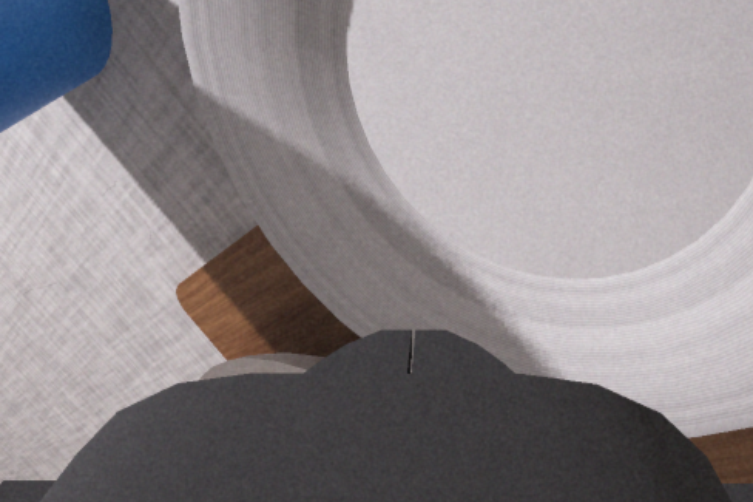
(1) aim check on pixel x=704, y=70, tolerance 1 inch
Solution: no
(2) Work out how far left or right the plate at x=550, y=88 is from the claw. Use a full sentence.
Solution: The arm's lateral step to align the jaws with the plate at x=550, y=88 is 1.0 inches to the right.
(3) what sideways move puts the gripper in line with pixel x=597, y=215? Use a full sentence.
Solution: The off-center distance of pixel x=597, y=215 from the gripper centerline is 1.5 inches to the right.
